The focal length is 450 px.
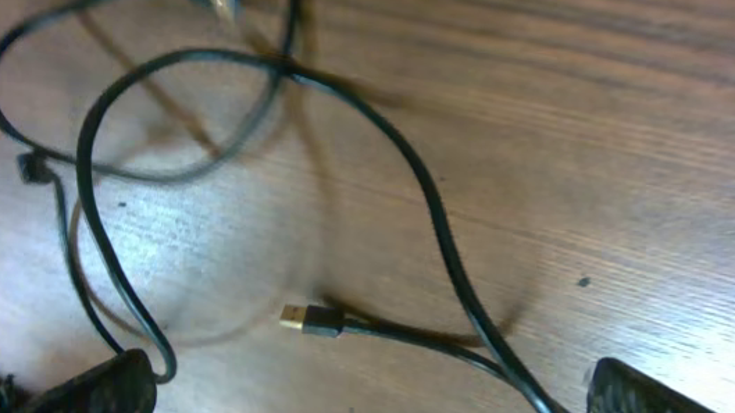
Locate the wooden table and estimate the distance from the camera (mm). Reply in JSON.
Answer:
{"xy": [657, 130], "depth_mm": 170}

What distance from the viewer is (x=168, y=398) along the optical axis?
1.011 ft

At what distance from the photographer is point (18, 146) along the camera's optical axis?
0.30m

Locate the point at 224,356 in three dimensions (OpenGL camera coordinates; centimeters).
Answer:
(-8.9, -9.3, -28.0)

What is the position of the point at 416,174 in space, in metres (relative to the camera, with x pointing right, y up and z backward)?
(0.023, 0.015, -0.208)

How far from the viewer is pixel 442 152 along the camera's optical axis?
202 millimetres

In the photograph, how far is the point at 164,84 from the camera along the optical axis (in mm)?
249

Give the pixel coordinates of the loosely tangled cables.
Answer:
[438,234]

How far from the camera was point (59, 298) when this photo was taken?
12.80 inches

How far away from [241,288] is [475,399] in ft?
0.47

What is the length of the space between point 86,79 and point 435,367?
258mm

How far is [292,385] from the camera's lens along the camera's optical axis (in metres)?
0.27

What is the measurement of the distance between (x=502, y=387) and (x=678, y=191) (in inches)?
4.67

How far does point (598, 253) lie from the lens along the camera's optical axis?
0.617ft

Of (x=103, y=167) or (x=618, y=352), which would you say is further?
(x=103, y=167)

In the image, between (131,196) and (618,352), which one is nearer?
(618,352)

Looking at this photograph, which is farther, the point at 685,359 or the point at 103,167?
the point at 103,167

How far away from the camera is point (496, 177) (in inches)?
7.72

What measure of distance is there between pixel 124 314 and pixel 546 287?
26.8 centimetres
